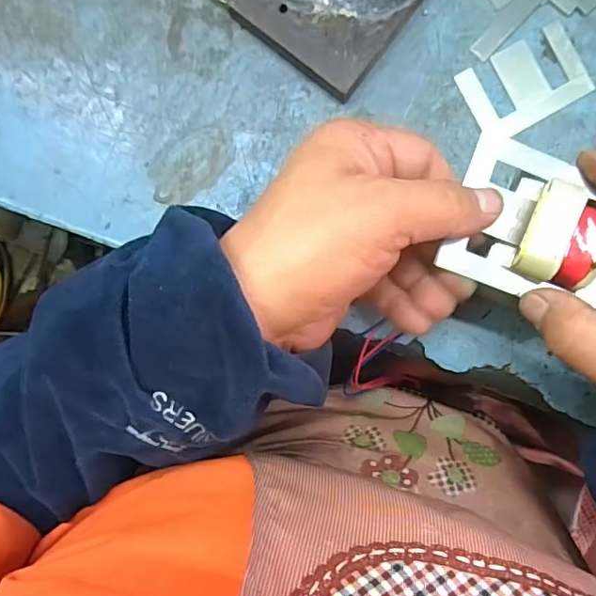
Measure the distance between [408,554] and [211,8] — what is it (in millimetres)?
299

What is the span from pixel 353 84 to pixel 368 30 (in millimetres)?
29

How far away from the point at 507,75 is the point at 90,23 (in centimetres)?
23.3

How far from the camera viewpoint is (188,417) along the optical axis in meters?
0.218

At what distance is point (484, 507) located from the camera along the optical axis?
0.285 meters

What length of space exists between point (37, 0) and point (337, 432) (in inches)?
11.69

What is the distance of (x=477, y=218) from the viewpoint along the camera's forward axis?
0.752 feet

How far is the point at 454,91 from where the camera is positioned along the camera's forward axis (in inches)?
11.98

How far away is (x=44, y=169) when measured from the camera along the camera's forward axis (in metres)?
0.317

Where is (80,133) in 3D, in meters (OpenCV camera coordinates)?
(-0.119, -0.088, 0.317)

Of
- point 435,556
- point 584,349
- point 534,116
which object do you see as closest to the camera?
point 435,556

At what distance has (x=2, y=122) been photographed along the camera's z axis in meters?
0.321

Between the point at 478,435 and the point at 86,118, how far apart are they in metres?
0.301

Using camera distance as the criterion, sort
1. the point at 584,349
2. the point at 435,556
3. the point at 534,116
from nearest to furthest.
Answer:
the point at 435,556 < the point at 584,349 < the point at 534,116

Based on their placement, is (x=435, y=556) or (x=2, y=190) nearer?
(x=435, y=556)

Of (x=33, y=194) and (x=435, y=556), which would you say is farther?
(x=33, y=194)

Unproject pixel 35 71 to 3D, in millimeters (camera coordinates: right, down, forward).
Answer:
(-144, -122, 322)

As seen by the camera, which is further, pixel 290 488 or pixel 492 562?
pixel 290 488

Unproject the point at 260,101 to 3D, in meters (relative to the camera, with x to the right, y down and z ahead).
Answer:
(-0.019, -0.107, 0.312)

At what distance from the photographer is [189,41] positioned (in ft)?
1.040

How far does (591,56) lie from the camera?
0.301m

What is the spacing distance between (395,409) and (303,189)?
18.8 centimetres

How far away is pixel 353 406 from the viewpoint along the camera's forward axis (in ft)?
1.146
